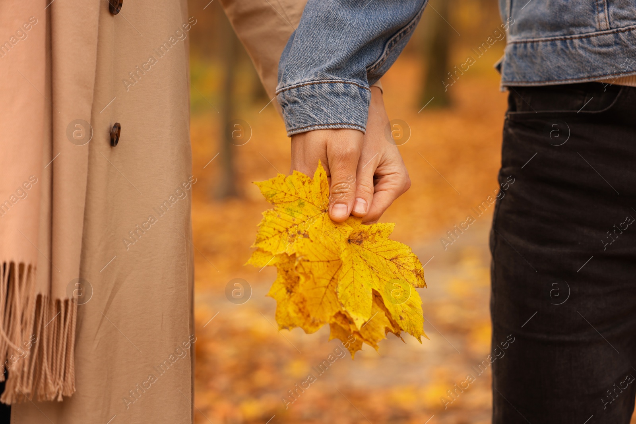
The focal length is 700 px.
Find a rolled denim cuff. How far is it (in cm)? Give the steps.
Location: (324, 105)
Endpoints: (281, 107), (368, 104)
Apparent span = sqrt((368 - 281)**2 + (107 - 104)**2) = 87 px
Physical span ~ 10.0 cm
Depth = focal length * physical span / apparent span = 700 * 10.0 / 87 = 80.5 cm
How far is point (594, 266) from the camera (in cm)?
88.3
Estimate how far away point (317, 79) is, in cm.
79.6
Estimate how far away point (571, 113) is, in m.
0.877
